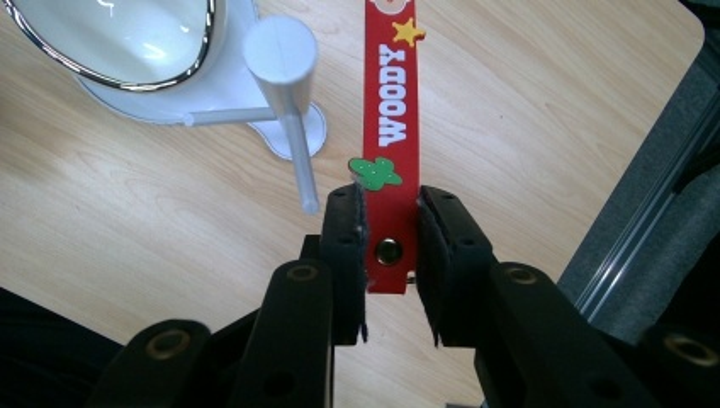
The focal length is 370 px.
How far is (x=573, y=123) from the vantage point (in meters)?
0.395

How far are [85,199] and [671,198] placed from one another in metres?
1.503

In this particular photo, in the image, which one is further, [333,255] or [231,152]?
[231,152]

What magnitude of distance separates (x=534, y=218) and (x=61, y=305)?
0.476 metres

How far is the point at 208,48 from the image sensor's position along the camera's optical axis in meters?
0.266

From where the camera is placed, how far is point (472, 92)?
37.4cm

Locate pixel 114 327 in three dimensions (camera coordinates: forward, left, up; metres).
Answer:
(0.348, 0.232, -0.117)

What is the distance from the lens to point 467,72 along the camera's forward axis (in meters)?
0.371

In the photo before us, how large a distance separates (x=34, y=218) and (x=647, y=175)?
145.8 cm

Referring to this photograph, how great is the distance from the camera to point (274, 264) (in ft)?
1.190

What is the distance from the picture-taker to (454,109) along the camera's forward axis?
37.3 centimetres

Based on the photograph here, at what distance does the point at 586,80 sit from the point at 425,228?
1.312 ft

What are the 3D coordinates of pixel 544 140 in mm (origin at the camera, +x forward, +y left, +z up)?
(392, -197, 67)

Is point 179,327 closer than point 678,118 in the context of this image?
Yes

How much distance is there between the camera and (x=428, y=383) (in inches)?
15.93

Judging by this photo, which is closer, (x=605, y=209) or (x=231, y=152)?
(x=231, y=152)

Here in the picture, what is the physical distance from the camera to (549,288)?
0.067 m

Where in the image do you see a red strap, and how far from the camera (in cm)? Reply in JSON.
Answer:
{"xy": [393, 128], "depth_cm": 10.1}
